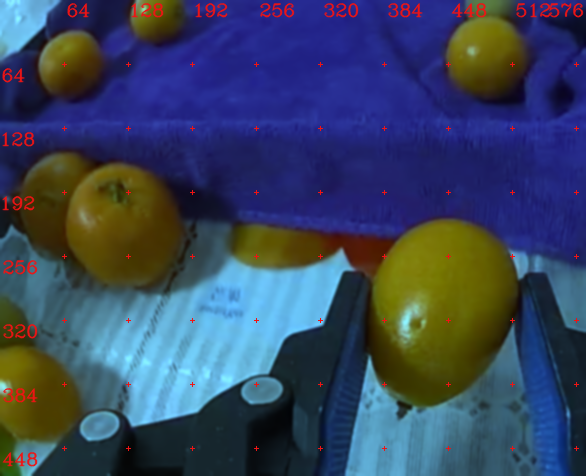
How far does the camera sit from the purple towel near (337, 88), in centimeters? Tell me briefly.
The purple towel near (337, 88) sits 22.7 centimetres from the camera.
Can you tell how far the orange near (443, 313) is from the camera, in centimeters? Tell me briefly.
The orange near (443, 313) is at a depth of 10.1 centimetres.
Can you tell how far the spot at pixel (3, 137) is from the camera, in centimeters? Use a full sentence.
The spot at pixel (3, 137) has a depth from the camera of 23.8 centimetres.
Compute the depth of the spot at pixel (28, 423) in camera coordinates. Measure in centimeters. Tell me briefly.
The spot at pixel (28, 423) sits 15.3 centimetres from the camera.
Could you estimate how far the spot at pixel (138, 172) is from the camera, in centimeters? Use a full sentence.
Along the camera's viewing axis, the spot at pixel (138, 172) is 18.4 centimetres out.
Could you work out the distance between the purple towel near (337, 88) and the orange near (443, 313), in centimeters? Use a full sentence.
The distance from the purple towel near (337, 88) to the orange near (443, 313) is 14.8 centimetres.
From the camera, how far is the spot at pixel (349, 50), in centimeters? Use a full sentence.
The z-distance from the camera to the spot at pixel (349, 50) is 24.2 centimetres.
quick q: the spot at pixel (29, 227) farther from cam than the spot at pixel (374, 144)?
yes
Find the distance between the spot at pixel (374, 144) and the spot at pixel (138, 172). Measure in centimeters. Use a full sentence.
Measured point to point, the spot at pixel (374, 144) and the spot at pixel (138, 172) are 8.4 centimetres apart.
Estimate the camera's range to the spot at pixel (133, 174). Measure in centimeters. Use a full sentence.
The scene depth at the spot at pixel (133, 174) is 18.3 centimetres.
